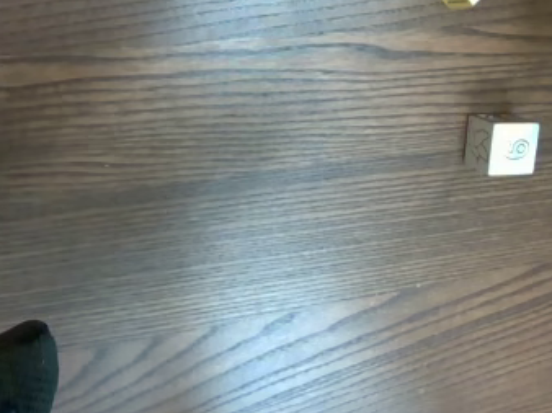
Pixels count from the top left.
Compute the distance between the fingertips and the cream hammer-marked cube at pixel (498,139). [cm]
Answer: 22.9
